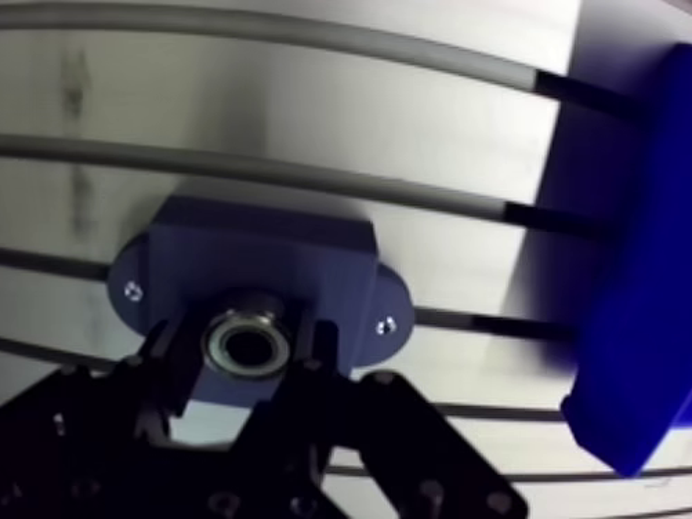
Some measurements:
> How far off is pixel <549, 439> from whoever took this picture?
Somewhere near 25.0 centimeters.
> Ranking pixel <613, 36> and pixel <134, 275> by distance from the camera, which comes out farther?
Pixel <134, 275> is the more distant one.
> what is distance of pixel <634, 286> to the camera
The depth is 17.8 centimeters.
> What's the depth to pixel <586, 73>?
Its depth is about 16.5 centimeters.
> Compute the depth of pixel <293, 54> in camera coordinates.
Roughly 16.1 centimeters from the viewpoint.
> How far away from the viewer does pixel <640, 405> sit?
The depth is 16.2 centimeters.
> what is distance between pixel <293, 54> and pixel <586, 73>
Close to 10.1 centimeters.
